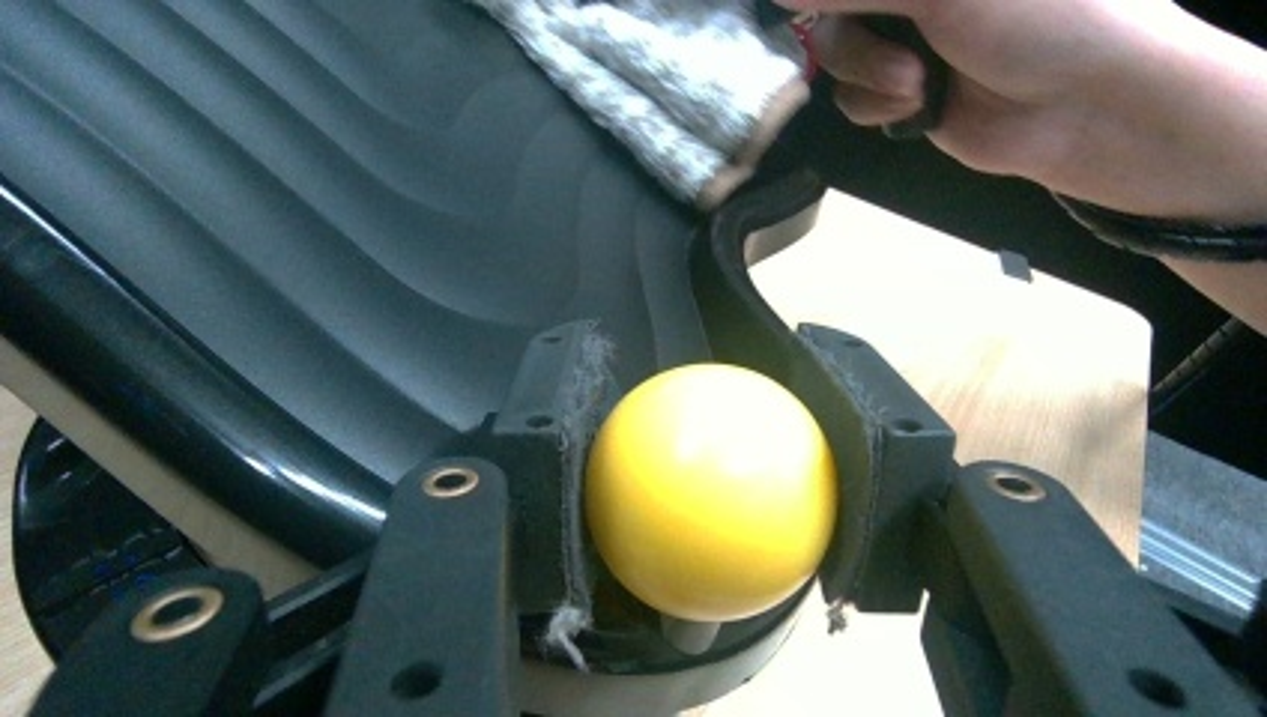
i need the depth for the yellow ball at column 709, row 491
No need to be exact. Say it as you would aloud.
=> Seven centimetres.
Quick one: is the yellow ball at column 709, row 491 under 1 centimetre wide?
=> No.
